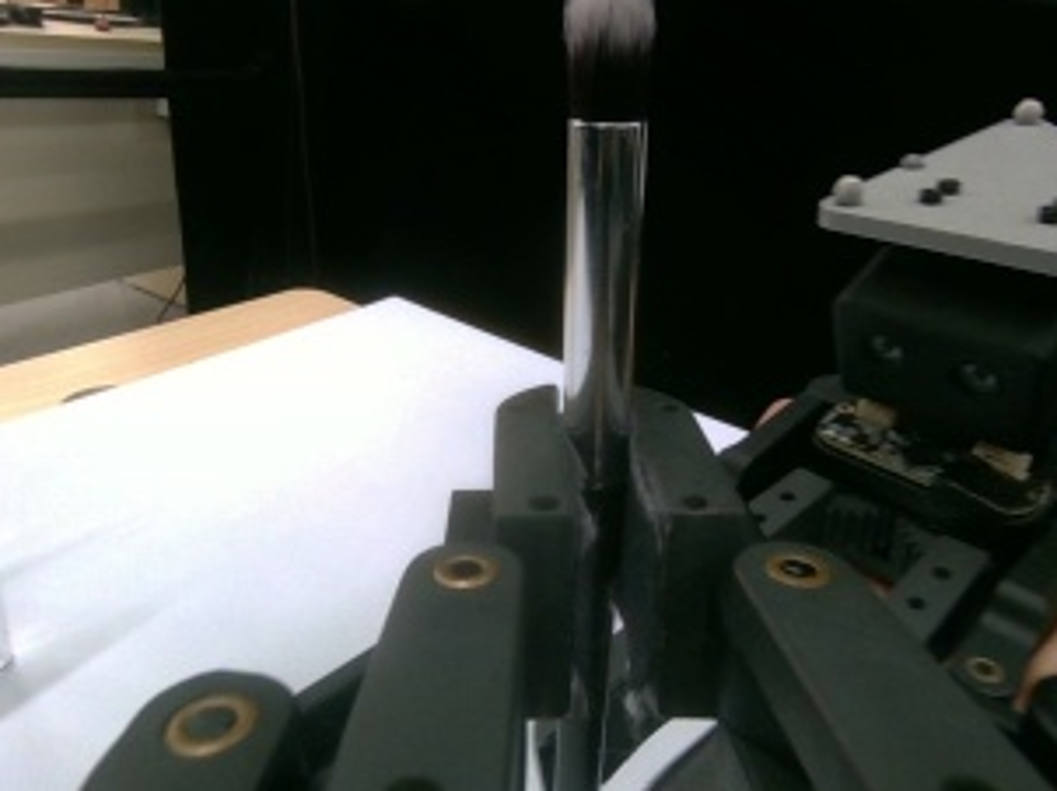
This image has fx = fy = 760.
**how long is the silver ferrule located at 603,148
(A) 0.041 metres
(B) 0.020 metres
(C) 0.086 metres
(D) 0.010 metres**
(A) 0.041 metres

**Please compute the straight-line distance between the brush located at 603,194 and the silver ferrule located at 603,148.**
0.005 metres

